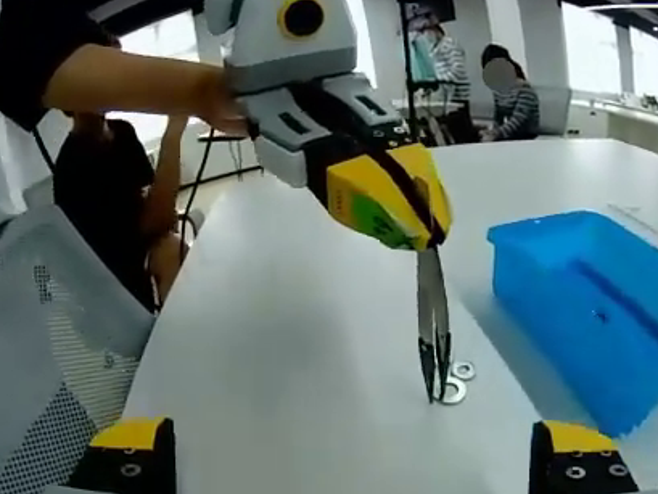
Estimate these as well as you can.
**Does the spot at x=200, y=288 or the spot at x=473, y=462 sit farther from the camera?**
spot at x=200, y=288

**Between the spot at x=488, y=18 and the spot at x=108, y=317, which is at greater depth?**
spot at x=488, y=18

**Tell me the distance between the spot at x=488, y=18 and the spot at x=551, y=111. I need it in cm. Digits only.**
291.0

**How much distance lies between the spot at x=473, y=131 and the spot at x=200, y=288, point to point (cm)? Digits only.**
253.5

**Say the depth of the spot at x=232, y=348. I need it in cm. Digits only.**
24.2

